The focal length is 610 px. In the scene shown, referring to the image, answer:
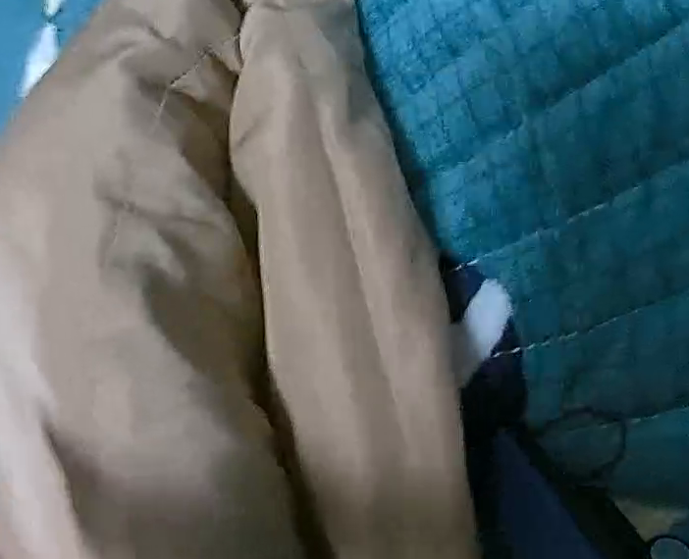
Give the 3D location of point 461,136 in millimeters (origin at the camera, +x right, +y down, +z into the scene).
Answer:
(21, -25, 104)

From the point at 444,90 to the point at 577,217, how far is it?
0.034 metres

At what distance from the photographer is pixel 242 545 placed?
11.0 cm

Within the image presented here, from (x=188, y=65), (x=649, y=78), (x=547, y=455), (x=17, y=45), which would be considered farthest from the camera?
(x=17, y=45)

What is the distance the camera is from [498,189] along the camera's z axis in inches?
3.97

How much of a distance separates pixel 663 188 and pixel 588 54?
2.3 centimetres

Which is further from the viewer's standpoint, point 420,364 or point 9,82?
point 9,82

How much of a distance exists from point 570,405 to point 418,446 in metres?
0.029

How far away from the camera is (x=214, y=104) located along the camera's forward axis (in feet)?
0.409

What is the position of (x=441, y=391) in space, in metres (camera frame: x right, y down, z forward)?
(0.018, 0.020, 0.108)

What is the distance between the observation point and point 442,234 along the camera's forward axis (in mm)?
111

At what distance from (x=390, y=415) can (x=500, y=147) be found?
0.051 metres

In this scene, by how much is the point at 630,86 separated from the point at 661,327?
3.5 cm

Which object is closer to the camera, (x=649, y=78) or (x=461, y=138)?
(x=649, y=78)

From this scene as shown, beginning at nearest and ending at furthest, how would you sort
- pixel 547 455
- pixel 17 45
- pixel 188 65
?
pixel 547 455
pixel 188 65
pixel 17 45

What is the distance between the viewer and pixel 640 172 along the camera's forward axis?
0.081 metres

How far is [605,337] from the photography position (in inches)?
3.55

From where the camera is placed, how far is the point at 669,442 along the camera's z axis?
82 mm

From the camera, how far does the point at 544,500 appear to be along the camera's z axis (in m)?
0.093

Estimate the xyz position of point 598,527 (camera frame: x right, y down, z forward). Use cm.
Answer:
(4.1, 3.8, 8.3)

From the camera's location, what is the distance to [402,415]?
0.109m

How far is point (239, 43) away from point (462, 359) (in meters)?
0.079

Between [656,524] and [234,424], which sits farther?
[234,424]
